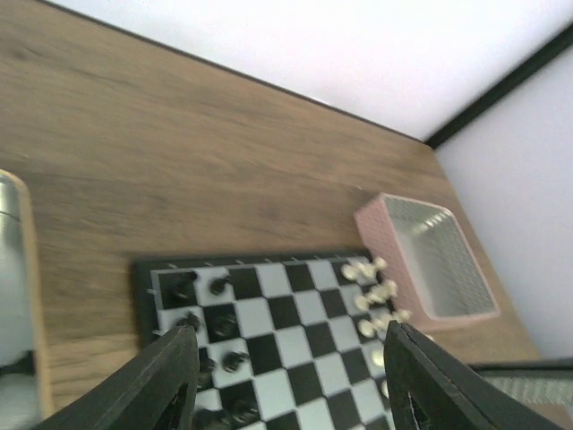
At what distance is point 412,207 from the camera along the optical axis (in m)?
0.52

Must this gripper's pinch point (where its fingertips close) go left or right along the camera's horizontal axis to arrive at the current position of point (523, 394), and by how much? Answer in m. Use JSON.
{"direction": "right", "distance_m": 0.090}

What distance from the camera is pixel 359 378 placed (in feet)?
1.09

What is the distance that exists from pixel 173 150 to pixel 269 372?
0.794ft

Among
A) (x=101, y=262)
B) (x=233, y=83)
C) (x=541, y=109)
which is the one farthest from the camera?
(x=541, y=109)

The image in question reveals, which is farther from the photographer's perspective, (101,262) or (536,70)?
(536,70)

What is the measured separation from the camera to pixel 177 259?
0.965 feet

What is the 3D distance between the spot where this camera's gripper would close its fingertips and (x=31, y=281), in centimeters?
21.6

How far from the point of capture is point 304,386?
29.8 cm

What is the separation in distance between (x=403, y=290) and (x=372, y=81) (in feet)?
1.31

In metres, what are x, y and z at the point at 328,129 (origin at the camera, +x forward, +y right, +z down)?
(0.578, 0.063, -0.146)

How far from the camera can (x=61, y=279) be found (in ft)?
0.83

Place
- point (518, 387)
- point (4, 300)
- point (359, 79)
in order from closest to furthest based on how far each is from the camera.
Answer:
point (518, 387), point (4, 300), point (359, 79)

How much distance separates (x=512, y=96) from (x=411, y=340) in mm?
806

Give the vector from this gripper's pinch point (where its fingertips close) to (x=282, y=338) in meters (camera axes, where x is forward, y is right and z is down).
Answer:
(0.215, -0.007, 0.072)

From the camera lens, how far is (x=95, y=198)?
299mm

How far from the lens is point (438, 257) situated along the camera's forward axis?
1.816ft

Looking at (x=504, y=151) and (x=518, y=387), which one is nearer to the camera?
(x=518, y=387)

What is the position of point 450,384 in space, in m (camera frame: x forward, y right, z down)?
(0.063, 0.029, 0.030)

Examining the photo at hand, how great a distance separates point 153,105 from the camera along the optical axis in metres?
0.39

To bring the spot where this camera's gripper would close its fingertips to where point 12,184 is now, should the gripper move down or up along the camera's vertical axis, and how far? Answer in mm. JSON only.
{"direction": "up", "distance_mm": 56}

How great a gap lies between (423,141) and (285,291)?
0.65 meters

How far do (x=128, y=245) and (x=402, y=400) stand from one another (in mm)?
265

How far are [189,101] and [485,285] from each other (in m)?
0.47

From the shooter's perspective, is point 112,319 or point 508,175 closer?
point 112,319

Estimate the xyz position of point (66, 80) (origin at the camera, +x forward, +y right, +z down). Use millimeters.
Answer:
(345, -222, -137)

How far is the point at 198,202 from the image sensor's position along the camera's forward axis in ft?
1.17
